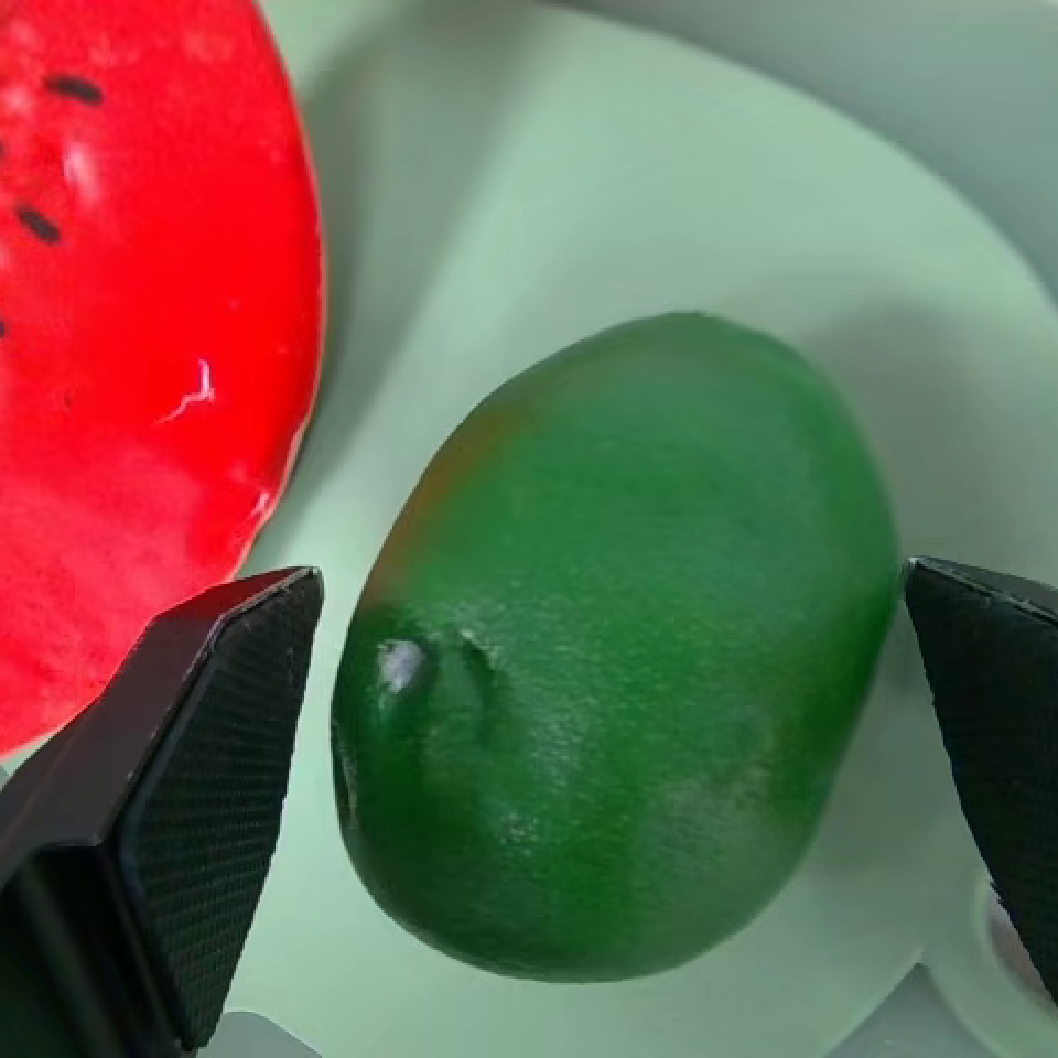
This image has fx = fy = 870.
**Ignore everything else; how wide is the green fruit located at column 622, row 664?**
2 inches

